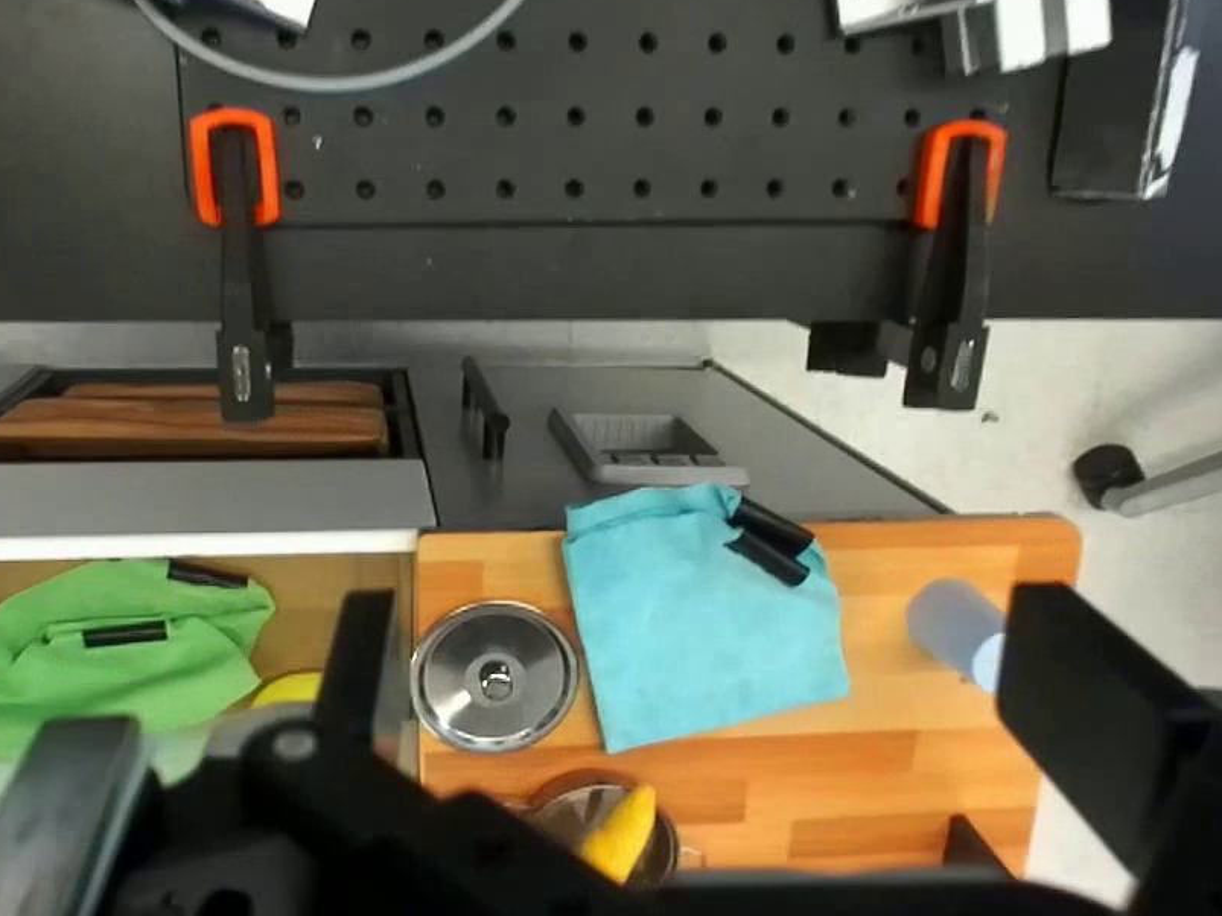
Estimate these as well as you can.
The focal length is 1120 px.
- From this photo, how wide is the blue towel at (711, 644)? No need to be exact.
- 15 cm
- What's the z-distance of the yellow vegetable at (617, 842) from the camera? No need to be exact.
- 65 cm
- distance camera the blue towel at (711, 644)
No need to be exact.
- 67 cm
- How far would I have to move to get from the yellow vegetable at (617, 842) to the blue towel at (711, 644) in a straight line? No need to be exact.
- 13 cm
